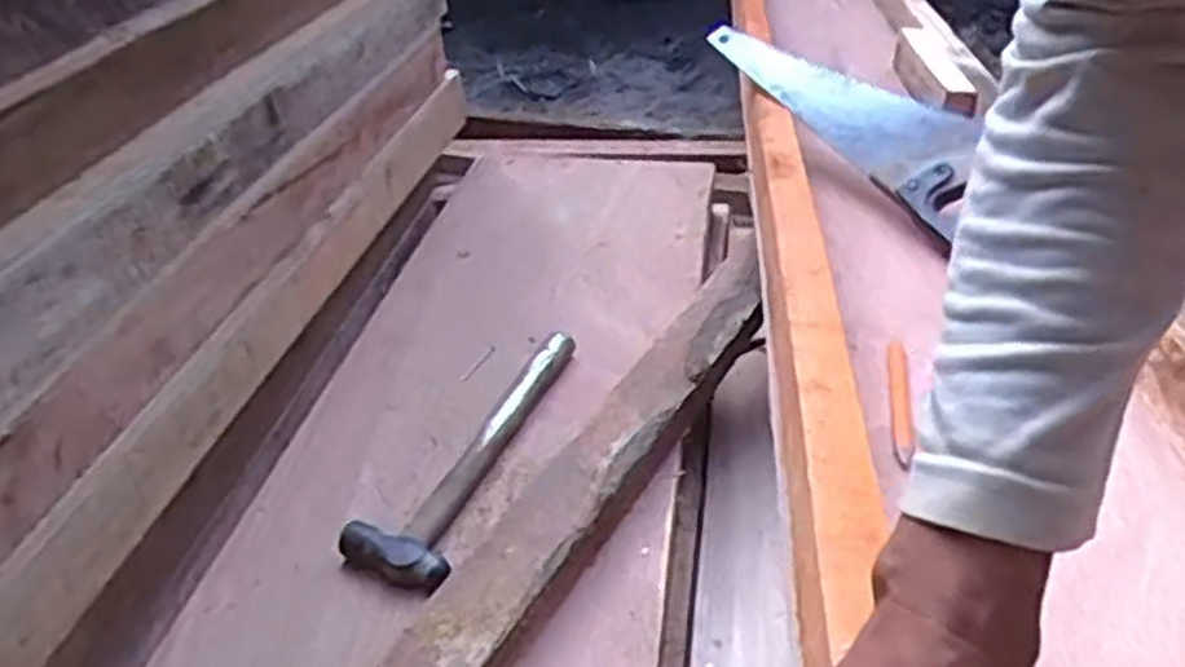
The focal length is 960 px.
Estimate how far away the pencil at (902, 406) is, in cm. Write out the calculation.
Opposite edges: (894, 340), (906, 470)
Actual size parallel to the image plane ~ 9.0 cm
Size in the image = sqrt((906 - 894)**2 + (470 - 340)**2) = 131 px
Distance = focal length * actual size / size in the image = 960 * 9.0 / 131 = 66.0 cm
